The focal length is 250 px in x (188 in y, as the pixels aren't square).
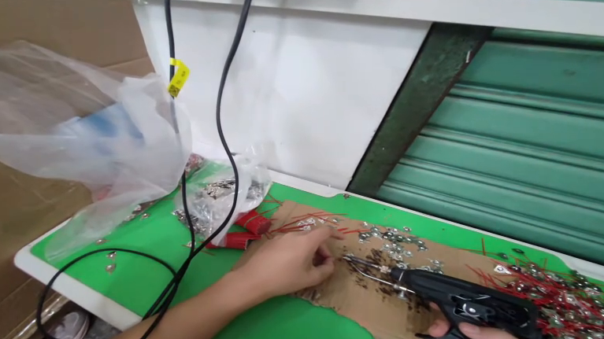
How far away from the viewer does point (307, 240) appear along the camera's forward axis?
0.294 metres

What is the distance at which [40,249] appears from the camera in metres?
0.319

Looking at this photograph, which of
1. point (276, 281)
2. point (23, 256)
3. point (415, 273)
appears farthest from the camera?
point (23, 256)

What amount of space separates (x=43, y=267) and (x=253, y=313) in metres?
0.322

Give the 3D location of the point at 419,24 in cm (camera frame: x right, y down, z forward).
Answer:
(11.6, -19.1, 28.8)

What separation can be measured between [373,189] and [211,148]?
0.358 m

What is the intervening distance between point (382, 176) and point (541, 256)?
28.5 cm

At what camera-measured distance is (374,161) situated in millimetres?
440

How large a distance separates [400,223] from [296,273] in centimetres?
23.9

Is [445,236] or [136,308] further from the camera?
[445,236]

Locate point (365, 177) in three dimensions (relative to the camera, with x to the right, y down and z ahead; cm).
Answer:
(11.7, 2.2, 47.9)

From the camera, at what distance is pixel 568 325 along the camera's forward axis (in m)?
0.294

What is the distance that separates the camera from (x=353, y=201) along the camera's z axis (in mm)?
460

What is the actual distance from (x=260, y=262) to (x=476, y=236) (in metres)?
0.371

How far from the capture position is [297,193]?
0.464m

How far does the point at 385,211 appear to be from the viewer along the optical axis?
1.478 ft

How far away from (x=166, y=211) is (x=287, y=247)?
9.69 inches

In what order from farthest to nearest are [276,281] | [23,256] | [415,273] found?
[23,256]
[415,273]
[276,281]

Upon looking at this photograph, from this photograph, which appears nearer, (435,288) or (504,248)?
(435,288)

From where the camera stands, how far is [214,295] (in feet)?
0.770

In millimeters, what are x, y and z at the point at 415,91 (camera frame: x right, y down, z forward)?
(137, -124, 338)

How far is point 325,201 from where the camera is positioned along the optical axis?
0.454 metres
